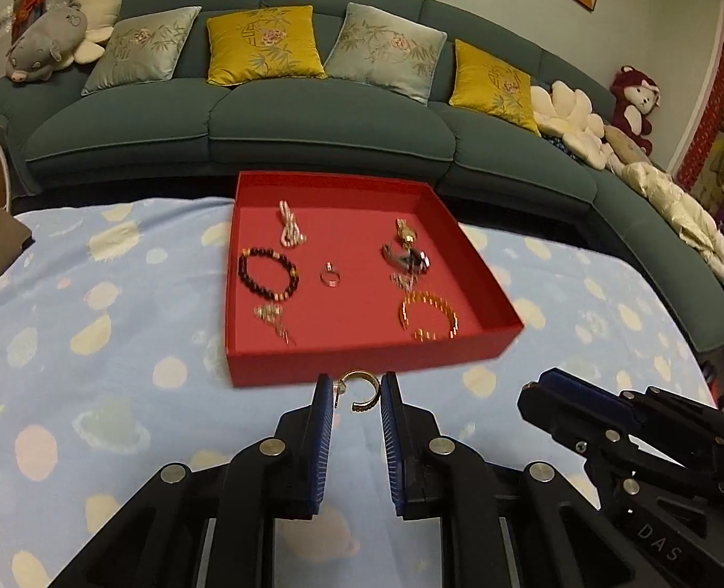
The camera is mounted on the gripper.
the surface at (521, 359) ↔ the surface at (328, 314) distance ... 20 cm.
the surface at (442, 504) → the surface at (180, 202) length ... 41 cm.
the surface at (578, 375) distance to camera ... 30 cm.
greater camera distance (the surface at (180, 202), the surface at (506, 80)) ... The surface at (506, 80).
